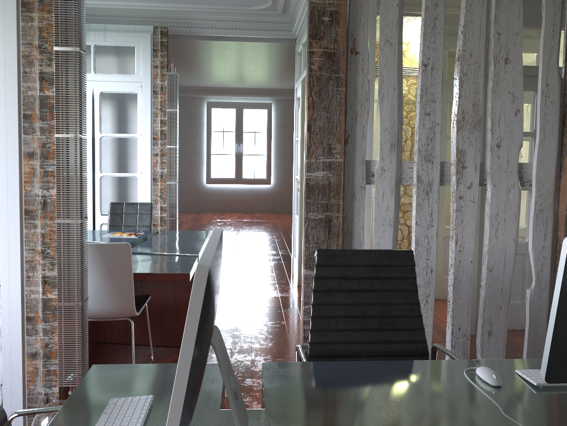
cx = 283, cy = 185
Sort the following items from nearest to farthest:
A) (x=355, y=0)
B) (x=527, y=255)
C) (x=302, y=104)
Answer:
(x=355, y=0) < (x=527, y=255) < (x=302, y=104)

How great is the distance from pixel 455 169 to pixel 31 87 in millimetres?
2044

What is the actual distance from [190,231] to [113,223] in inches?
30.9

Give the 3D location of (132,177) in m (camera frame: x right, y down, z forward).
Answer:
(-1.78, -0.10, 5.75)

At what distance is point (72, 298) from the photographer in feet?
7.61

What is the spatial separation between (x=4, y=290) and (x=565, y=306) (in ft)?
7.61

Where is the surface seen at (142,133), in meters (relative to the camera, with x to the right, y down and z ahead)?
(-1.54, -0.56, 5.37)

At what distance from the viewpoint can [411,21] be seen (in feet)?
18.8

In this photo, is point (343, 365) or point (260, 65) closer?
point (343, 365)

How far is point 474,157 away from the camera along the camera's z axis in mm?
2391

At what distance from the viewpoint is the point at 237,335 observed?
12.6ft

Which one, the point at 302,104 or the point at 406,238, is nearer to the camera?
the point at 302,104

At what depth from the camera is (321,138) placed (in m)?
2.29

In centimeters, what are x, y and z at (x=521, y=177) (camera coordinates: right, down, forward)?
(118, -4, 243)

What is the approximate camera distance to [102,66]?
5653 mm

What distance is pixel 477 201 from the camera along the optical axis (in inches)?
94.7

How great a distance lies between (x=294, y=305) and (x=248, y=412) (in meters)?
3.39

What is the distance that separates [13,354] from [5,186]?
0.81 meters

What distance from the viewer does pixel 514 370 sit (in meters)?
1.58

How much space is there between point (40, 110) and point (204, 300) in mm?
1818

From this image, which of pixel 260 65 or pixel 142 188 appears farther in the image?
pixel 260 65

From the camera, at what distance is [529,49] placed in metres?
4.80

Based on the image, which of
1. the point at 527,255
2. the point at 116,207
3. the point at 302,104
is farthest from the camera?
the point at 302,104
